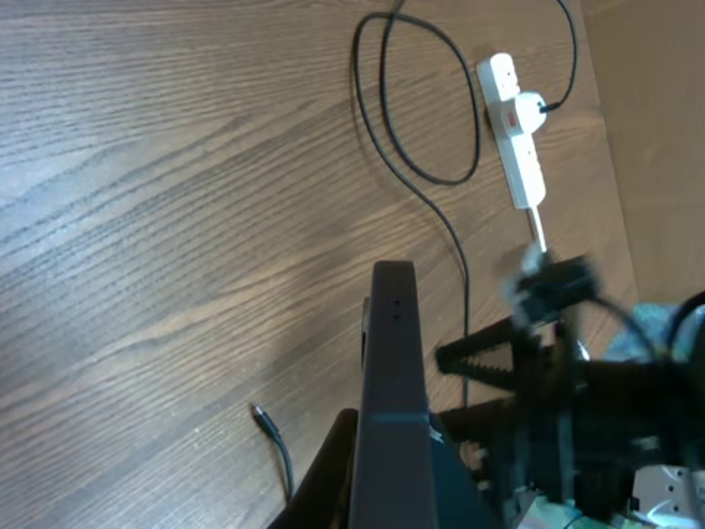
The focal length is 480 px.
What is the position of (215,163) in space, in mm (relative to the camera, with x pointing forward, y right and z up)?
(378, -105, 78)

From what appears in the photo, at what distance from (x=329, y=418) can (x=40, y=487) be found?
21.6cm

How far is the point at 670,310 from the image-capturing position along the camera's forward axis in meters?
0.934

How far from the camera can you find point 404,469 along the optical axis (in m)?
0.069

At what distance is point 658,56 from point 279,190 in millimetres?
769

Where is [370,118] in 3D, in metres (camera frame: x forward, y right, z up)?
(0.485, 0.020, 0.148)

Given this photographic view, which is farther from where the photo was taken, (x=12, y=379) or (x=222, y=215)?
(x=222, y=215)

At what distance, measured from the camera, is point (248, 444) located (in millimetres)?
387

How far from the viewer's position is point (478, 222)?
601mm

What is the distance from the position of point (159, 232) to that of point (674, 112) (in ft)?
2.891

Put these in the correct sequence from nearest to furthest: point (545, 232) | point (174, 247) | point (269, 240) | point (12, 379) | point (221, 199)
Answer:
1. point (12, 379)
2. point (174, 247)
3. point (221, 199)
4. point (269, 240)
5. point (545, 232)

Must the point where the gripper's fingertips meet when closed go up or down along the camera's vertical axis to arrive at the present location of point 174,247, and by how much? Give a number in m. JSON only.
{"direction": "up", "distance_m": 0.046}

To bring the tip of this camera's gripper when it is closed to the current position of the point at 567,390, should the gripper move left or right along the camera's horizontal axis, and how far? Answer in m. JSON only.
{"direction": "right", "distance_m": 0.112}

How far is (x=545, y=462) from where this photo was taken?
241 millimetres

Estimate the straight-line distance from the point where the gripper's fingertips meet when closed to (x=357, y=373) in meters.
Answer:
0.375

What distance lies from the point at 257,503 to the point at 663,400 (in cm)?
30.8

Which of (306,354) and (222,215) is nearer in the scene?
(222,215)

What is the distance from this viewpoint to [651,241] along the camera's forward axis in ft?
2.990

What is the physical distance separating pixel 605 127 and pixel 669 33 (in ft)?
0.608

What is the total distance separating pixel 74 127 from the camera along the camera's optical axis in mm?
319

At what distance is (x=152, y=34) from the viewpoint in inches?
13.83

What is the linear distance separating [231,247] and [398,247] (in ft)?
0.619

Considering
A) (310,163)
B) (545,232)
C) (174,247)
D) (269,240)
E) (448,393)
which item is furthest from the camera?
(545,232)

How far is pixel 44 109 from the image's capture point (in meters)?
0.310

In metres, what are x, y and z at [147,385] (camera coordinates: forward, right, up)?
(0.340, -0.140, -0.083)

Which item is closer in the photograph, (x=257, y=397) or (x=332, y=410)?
(x=257, y=397)

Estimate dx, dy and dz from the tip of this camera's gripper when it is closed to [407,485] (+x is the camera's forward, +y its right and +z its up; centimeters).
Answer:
(-2.8, 0.0, 0.3)
